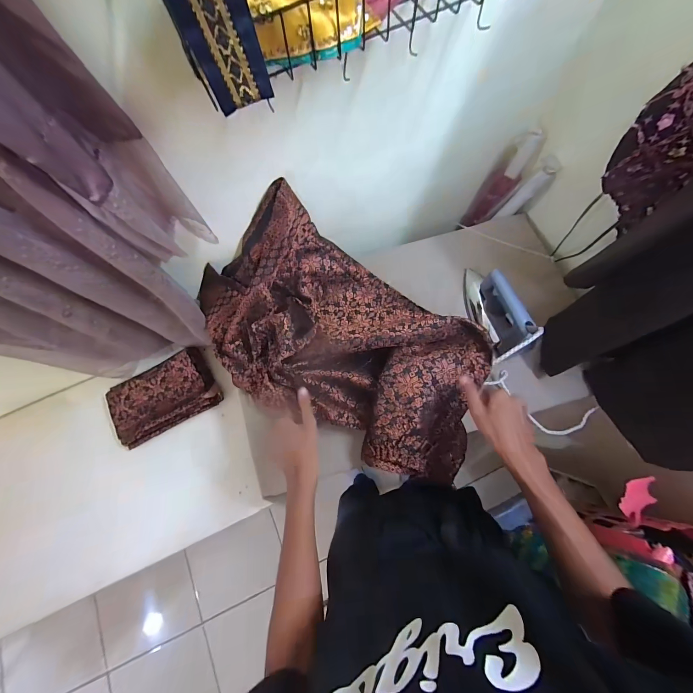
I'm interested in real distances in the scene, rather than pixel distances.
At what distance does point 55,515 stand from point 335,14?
4.440 ft

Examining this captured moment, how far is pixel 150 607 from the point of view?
164.7 centimetres

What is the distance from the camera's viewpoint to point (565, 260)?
0.718m

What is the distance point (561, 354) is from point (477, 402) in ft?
1.208

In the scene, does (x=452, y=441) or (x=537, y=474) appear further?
(x=452, y=441)

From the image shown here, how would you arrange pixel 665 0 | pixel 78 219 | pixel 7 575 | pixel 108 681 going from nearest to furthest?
pixel 78 219, pixel 665 0, pixel 7 575, pixel 108 681

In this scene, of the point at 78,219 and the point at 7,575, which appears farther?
the point at 7,575

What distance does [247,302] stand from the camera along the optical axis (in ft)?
1.961

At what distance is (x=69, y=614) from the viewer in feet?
4.504

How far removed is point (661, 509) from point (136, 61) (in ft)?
4.292

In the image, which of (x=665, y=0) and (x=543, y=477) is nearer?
(x=543, y=477)

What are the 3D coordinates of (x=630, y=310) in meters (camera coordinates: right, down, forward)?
(0.527, -0.066, 0.550)

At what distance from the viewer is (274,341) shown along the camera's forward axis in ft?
1.982

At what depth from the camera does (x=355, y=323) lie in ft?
2.291

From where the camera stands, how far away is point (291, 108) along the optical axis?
0.423 metres

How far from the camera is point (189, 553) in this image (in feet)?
4.856

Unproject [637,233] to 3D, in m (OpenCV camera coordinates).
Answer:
(0.495, -0.193, 0.504)

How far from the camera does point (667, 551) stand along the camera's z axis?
49.8 centimetres

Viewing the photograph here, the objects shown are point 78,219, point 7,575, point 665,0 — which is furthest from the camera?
point 7,575

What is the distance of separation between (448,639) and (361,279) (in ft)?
2.091

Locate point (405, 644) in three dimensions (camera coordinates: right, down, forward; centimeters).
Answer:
(5.4, 27.3, 27.2)

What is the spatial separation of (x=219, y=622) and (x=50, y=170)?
1.893 metres

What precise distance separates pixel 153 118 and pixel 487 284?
0.646m
